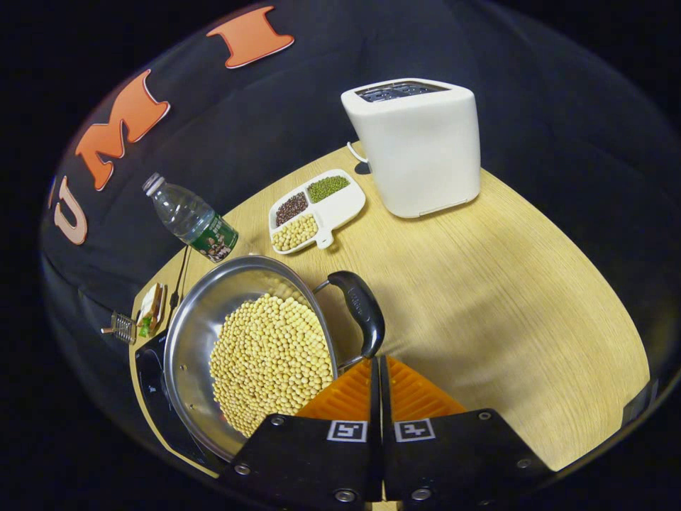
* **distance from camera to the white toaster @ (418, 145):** 18.4 cm
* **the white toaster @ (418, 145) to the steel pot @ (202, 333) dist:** 38.4 cm
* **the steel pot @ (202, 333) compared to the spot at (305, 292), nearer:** The spot at (305, 292)
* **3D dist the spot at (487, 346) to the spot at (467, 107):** 25.2 cm
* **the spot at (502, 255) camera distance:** 19.4 cm
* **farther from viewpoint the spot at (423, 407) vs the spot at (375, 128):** The spot at (375, 128)
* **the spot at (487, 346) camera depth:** 15.2 cm
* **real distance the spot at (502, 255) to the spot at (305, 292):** 20.0 cm
